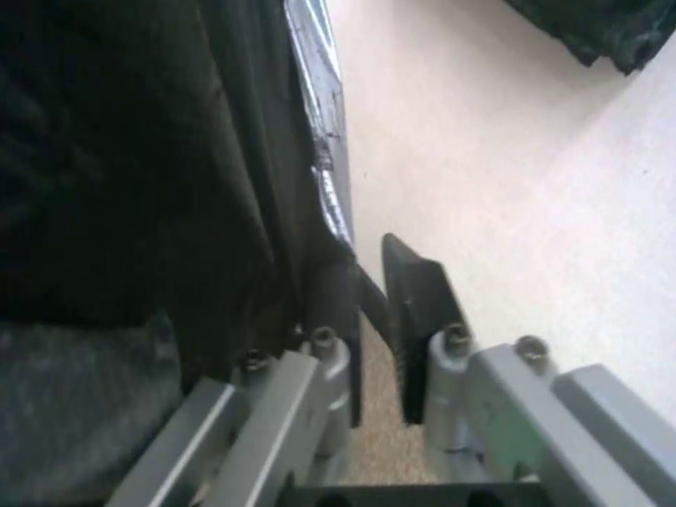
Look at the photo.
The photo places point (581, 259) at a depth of 363 millimetres.
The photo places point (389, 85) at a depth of 470 millimetres.
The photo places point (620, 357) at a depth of 367 millimetres.
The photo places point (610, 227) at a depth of 335 millimetres.
